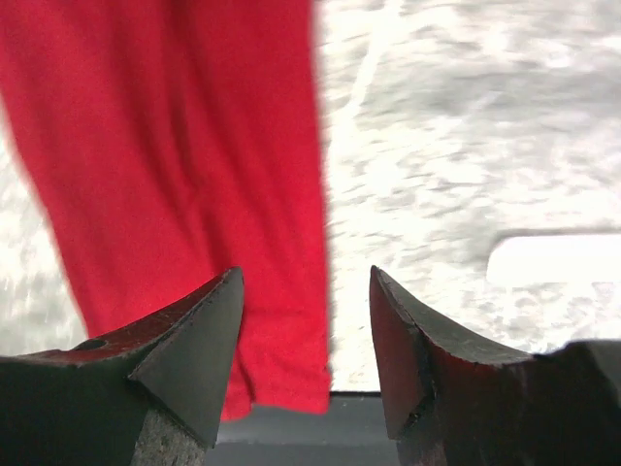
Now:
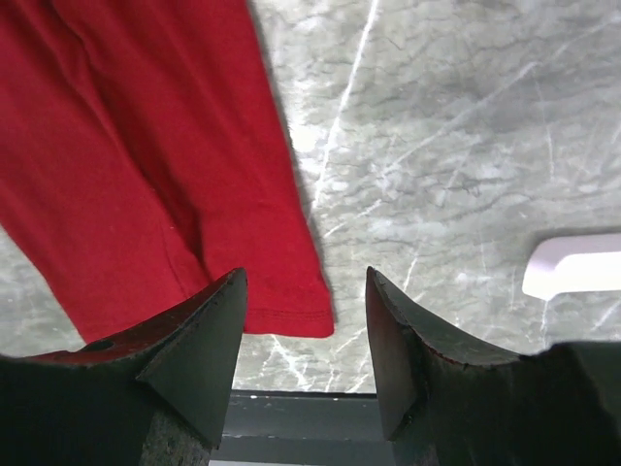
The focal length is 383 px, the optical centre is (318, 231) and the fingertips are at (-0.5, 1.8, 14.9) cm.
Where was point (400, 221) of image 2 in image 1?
[388, 217]
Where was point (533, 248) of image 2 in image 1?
[495, 245]
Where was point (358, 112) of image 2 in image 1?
[360, 121]
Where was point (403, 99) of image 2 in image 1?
[396, 113]
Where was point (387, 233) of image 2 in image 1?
[376, 228]
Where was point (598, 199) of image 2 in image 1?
[546, 204]
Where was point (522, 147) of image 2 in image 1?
[488, 157]
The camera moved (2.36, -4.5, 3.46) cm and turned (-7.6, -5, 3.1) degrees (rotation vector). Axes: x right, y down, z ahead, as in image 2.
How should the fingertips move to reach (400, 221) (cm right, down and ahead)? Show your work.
In image 1: (388, 217)
Lens distortion: small
Corrected for the turn = (388, 217) rotated by (7.6, 5, -3.1) degrees = (422, 160)
Shift in y = 160 − 221 = -61 px
Pixels from centre = 160 − 231 = -71 px
Depth = (focal length × move down − pixels from centre × move ahead) / shift = (383 × (-4.5) − (-71) × 3.46) / (-61) = (-1723.5 − (-245.66)) / (-61) = -1477.84 / (-61) = 24.2 cm
Right of the camera = (x − centre x) × depth / focal length = (400 − 318) × 24.2 / 383 = 5.2 cm
Down from the camera = (y − centre y) × depth / focal length = (221 − 231) × 24.2 / 383 = -0.6 cm
Offset = (right, down, depth) − fingertips = (5.2, -0.6, 24.2) − (-0.5, 1.8, 14.9) = (5.7, -2.4, 9.3) cm
Is that point where the fingertips would close? no
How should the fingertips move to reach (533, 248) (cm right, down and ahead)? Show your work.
In image 1: (495, 245)
Lens distortion: small
Corrected for the turn = (495, 245) rotated by (7.6, 5, -3.1) degrees = (538, 182)
Shift in y = 182 − 248 = -66 px
Pixels from centre = 182 − 231 = -49 px
Depth = (focal length × move down − pixels from centre × move ahead) / shift = (383 × (-4.5) − (-49) × 3.46) / (-66) = (-1723.5 − (-169.54)) / (-66) = -1553.96 / (-66) = 23.5 cm
Right of the camera = (x − centre x) × depth / focal length = (533 − 318) × 23.5 / 383 = 13.2 cm
Down from the camera = (y − centre y) × depth / focal length = (248 − 231) × 23.5 / 383 = 1.0 cm
Offset = (right, down, depth) − fingertips = (13.2, 1.0, 23.5) − (-0.5, 1.8, 14.9) = (13.7, -0.8, 8.6) cm
Is that point where the fingertips would close? no
